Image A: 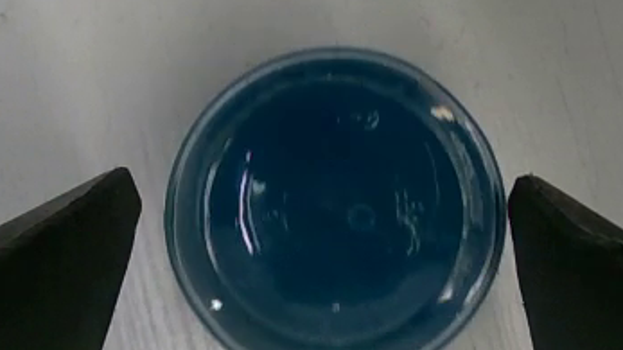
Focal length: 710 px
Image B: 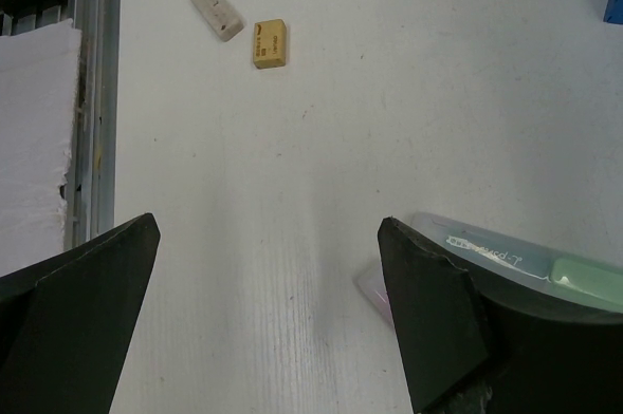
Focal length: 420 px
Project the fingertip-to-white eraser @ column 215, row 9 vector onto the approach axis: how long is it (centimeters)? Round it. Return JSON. {"estimate_cm": 23}
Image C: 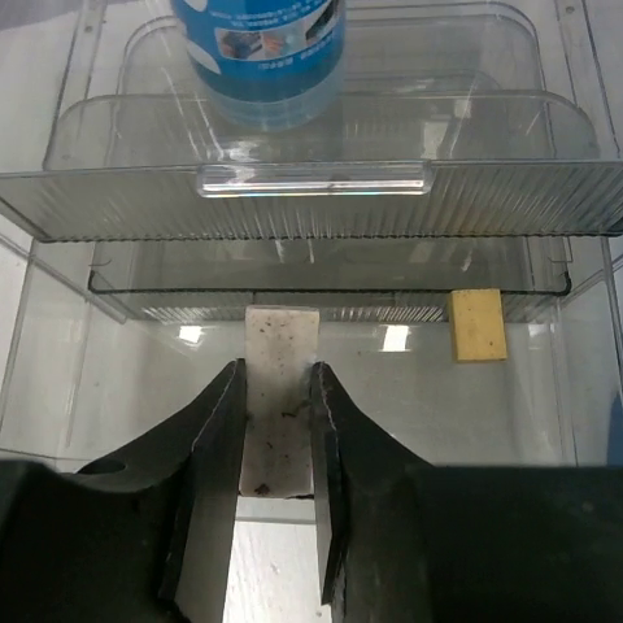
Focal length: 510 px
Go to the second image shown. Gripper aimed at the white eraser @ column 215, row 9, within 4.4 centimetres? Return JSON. {"estimate": false}
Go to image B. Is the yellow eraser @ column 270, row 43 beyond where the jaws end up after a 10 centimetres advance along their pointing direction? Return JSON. {"estimate": true}
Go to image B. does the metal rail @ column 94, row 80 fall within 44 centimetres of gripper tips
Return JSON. {"estimate": true}
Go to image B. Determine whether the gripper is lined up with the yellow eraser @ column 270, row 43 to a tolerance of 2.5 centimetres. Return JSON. {"estimate": false}
